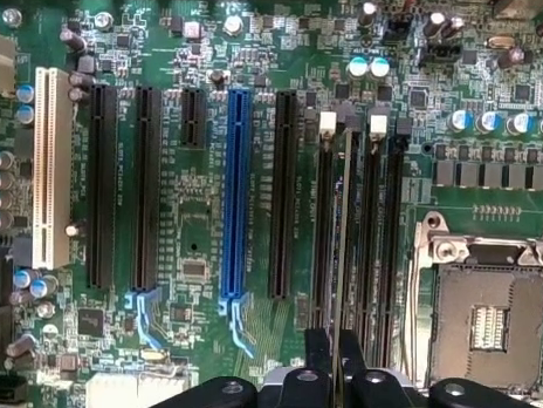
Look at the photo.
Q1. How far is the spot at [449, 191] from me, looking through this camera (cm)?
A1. about 20.2 cm

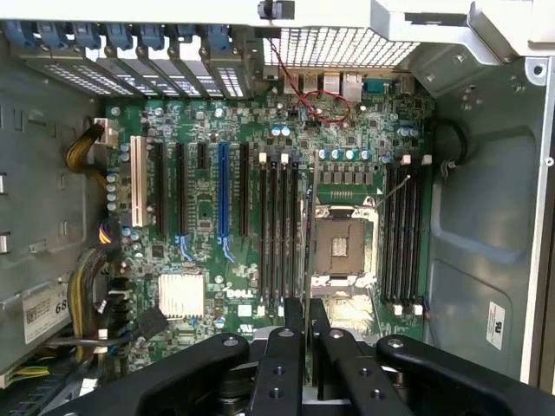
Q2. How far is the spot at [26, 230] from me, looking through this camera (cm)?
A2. about 23.7 cm

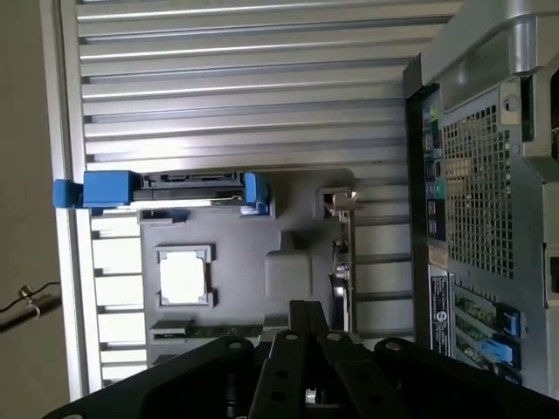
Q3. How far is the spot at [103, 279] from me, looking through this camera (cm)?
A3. about 36.0 cm

